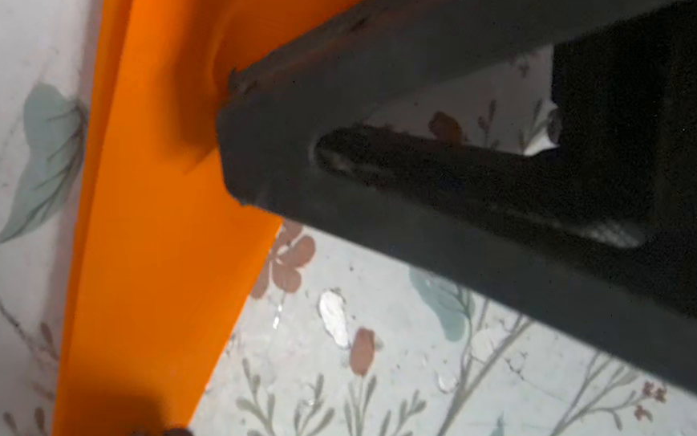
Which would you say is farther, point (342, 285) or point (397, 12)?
point (342, 285)

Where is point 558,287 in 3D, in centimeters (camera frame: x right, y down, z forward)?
(2.5, 0.8, 8.4)

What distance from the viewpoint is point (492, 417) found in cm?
15.2

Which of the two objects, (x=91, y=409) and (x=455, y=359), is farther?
(x=455, y=359)

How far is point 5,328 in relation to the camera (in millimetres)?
83

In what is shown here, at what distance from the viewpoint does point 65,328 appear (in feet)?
0.293

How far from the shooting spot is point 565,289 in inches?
3.31

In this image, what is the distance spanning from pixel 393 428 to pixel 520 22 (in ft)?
0.303

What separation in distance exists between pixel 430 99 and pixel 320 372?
61 mm

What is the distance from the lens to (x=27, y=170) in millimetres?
82

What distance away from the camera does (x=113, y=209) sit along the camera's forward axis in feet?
0.292

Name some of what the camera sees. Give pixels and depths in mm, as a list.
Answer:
- paper plane (188,10): 93 mm

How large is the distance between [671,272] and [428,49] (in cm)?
4.2

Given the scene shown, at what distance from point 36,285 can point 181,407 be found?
36 mm

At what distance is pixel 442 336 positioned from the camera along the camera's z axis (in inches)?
5.53

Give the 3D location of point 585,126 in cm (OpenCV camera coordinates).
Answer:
(3.8, -1.6, 11.1)

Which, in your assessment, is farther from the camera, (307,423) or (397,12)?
(307,423)

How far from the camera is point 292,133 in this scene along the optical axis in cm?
7.9
